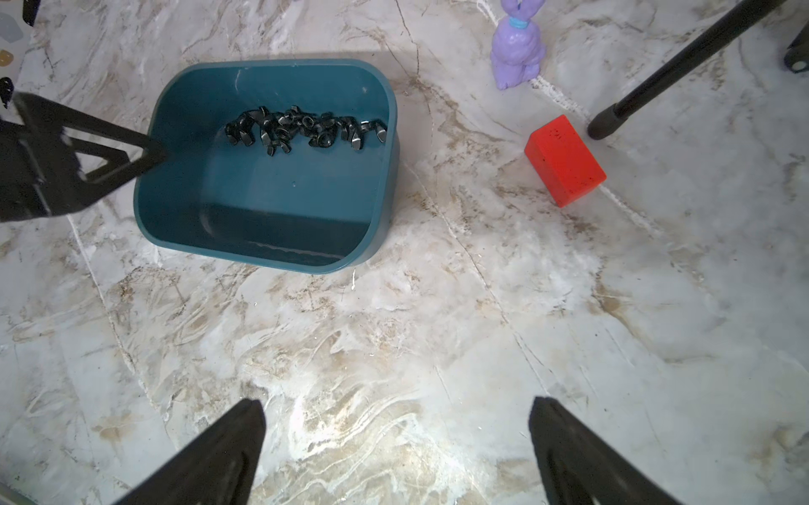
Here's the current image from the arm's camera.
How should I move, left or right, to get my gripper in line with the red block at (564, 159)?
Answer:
Pretty sure it's right.
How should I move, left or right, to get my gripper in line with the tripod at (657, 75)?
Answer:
Pretty sure it's right.
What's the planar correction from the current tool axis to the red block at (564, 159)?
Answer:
Move the gripper 12.3 cm right and 5.0 cm up.
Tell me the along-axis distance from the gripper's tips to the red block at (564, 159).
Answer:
Something like 15.7 cm.
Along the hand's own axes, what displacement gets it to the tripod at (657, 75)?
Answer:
In the end effector's own frame, reaching the tripod at (657, 75) takes a move of 16.4 cm right, 10.1 cm up and 14.7 cm forward.
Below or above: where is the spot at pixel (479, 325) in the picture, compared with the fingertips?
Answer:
In the picture, the spot at pixel (479, 325) is above the fingertips.
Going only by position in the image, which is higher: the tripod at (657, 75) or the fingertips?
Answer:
In the image, the tripod at (657, 75) appears higher than the fingertips.
